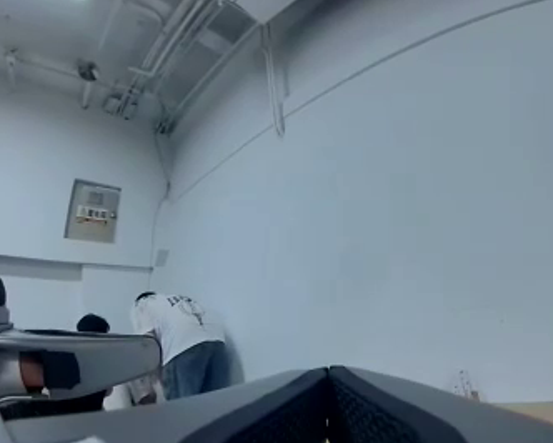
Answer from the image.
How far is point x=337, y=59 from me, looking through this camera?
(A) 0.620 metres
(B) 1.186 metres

B

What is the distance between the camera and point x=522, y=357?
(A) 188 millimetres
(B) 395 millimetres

B

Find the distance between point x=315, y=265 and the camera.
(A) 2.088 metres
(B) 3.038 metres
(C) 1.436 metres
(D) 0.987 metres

D

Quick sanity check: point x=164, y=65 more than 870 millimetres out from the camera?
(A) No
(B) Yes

B

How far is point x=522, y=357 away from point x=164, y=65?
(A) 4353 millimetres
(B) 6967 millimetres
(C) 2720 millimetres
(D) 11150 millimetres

C

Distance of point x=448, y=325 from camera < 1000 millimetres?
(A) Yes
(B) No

A

